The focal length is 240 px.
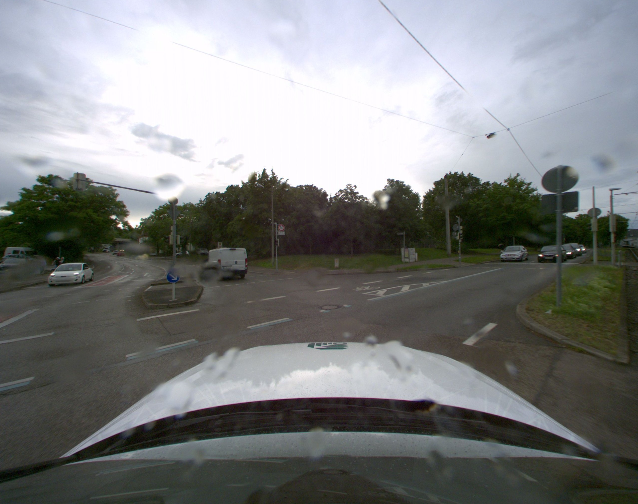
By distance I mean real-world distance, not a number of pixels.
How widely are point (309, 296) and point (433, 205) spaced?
36.3m

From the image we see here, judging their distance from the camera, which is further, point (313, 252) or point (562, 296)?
point (313, 252)

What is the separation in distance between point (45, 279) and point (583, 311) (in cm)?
3205

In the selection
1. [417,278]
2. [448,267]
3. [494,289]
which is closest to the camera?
[494,289]

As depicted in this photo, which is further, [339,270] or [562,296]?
[339,270]

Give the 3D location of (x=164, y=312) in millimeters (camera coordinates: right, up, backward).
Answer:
(-4432, -1718, -7062)

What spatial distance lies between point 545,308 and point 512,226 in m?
38.2

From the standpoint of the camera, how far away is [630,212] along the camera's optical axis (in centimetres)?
4455

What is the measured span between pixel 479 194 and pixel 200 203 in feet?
169

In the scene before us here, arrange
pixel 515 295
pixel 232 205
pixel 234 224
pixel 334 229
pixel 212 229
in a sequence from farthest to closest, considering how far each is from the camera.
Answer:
pixel 212 229, pixel 232 205, pixel 234 224, pixel 334 229, pixel 515 295

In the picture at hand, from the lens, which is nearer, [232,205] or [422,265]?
[422,265]

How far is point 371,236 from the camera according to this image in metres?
27.4

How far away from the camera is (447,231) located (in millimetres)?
31021

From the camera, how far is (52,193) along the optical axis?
116 ft

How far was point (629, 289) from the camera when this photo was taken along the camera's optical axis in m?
7.96

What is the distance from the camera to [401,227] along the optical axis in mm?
26430

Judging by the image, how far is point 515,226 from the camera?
32336 mm

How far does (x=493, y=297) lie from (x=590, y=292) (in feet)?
6.99

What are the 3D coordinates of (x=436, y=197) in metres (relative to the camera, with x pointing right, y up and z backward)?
(19.23, 8.80, -39.07)

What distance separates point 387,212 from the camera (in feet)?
88.0

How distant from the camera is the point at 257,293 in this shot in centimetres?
1018

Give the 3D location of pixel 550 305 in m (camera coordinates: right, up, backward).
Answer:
(4.98, -1.13, -5.10)

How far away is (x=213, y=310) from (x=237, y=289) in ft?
16.2
